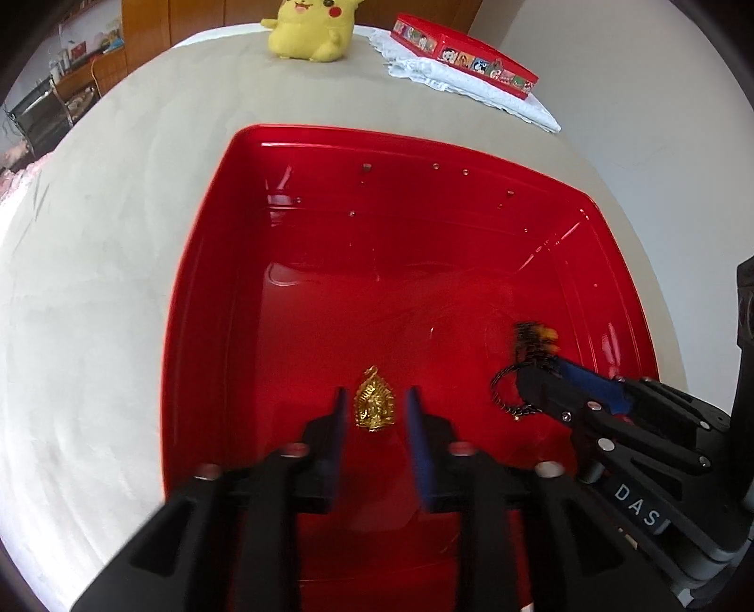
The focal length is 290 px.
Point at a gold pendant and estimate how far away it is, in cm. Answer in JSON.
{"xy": [375, 405], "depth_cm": 14.1}
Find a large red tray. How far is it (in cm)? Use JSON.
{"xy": [203, 283], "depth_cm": 9.8}
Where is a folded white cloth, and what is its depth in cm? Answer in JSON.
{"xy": [475, 89], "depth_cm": 33.4}
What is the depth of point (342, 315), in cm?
15.8
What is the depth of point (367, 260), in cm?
17.5
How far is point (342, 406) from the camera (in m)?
0.11
